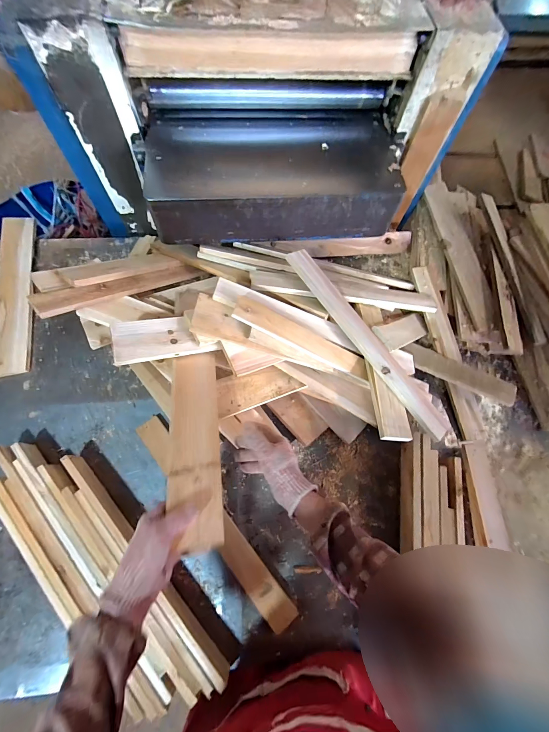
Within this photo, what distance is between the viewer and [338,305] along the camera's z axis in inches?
25.43

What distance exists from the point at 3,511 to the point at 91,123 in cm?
76.2

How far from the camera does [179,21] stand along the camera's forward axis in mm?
484

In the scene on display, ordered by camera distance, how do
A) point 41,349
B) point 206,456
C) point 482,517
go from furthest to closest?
1. point 41,349
2. point 482,517
3. point 206,456

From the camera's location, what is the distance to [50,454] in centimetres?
64.6

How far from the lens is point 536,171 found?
1.593 meters

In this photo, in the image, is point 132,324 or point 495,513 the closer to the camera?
point 132,324

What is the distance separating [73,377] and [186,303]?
13.02 inches

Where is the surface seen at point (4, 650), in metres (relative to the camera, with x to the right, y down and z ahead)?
(-0.481, 0.506, 0.532)

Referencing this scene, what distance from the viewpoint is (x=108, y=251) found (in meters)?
0.839

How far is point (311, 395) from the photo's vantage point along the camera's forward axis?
0.692 metres

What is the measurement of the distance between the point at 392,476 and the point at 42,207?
153.2 centimetres

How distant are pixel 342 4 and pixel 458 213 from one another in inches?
23.31

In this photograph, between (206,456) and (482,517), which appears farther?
(482,517)

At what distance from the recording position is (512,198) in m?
1.589

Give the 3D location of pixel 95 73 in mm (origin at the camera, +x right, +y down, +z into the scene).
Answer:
(-308, -504, 516)

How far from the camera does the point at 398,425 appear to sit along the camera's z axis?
577 mm

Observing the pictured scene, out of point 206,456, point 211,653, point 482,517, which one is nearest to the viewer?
point 206,456

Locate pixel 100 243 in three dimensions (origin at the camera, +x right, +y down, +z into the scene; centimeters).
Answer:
(-49.0, -34.5, 83.9)

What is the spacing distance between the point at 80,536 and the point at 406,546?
0.618m

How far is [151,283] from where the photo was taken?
65.8 centimetres

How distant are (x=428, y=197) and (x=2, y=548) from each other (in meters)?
1.349

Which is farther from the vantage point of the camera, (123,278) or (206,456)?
(123,278)
